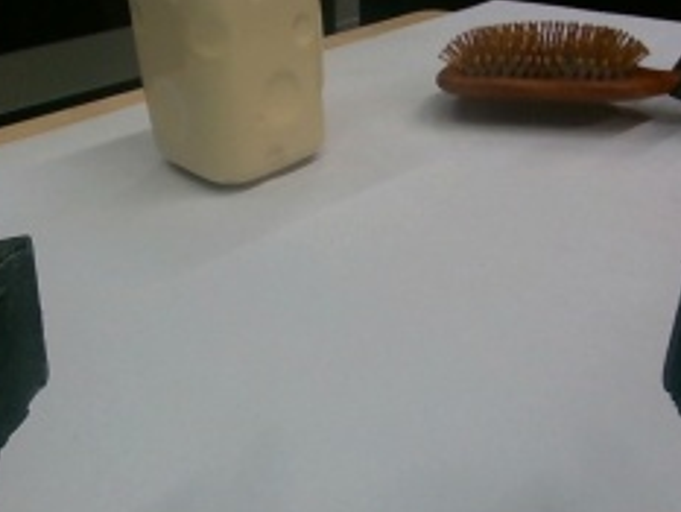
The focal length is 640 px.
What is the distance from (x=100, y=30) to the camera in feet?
5.688

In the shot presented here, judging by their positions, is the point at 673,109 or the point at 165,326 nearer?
the point at 165,326

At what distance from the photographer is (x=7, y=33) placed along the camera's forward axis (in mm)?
1614

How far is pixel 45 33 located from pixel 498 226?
1.735 meters

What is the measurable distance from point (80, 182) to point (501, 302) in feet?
0.821

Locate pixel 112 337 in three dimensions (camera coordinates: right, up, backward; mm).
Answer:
(-89, -32, -243)

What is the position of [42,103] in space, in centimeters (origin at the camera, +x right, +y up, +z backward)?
(-82.2, 41.9, -168.0)

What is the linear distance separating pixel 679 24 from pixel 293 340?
541 mm

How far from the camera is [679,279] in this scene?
26.8 cm

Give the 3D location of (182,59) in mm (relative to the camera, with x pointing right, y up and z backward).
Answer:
(-79, 98, -309)

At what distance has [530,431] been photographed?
7.94 inches

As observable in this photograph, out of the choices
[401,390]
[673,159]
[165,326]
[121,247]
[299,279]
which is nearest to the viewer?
[401,390]

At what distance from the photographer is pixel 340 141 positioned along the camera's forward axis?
15.85 inches

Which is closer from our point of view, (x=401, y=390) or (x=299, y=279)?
(x=401, y=390)

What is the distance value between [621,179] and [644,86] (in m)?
0.083

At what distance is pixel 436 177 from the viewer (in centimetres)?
35.5

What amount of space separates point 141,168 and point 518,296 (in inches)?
9.30

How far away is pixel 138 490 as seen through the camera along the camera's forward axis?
184 mm

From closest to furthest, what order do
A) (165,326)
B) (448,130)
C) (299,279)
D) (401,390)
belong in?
(401,390)
(165,326)
(299,279)
(448,130)

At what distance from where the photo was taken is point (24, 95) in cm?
163.7

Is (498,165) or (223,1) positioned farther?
(498,165)

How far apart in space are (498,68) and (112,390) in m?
0.311

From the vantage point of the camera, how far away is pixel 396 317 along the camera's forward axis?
25.1cm
